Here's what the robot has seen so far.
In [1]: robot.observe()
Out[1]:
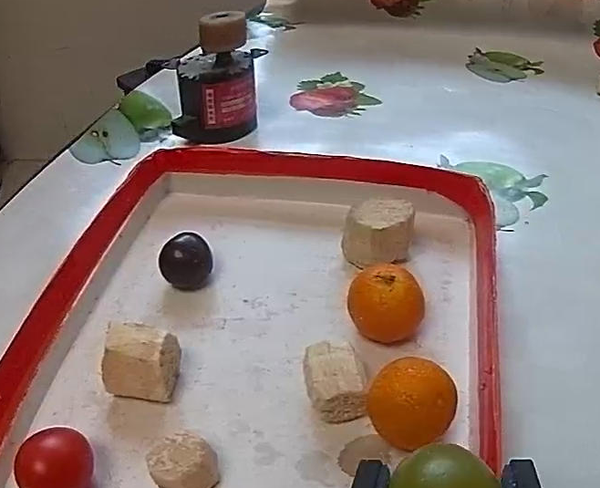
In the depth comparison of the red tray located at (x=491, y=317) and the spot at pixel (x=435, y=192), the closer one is the red tray located at (x=491, y=317).
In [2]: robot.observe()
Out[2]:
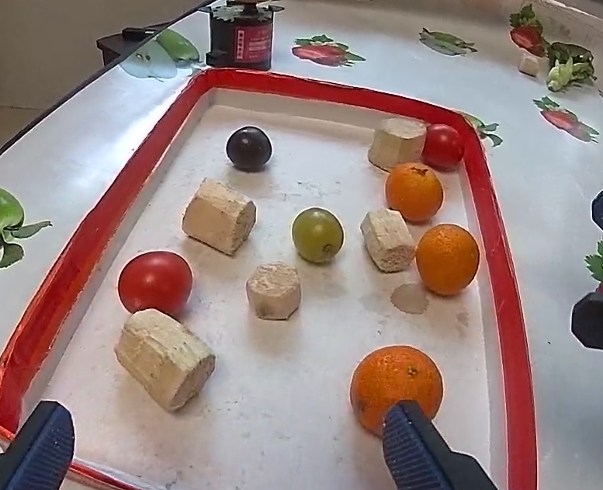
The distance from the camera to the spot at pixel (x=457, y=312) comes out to 23.7 centimeters.
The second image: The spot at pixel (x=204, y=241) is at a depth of 24.5 centimeters.
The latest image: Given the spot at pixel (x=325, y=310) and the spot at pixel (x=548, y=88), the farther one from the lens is the spot at pixel (x=548, y=88).
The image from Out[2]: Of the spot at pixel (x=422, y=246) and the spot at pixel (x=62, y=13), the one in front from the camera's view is the spot at pixel (x=422, y=246).
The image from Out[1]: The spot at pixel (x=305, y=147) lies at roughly 40.2 centimeters from the camera.
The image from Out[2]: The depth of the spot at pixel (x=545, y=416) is 19.9 centimeters.
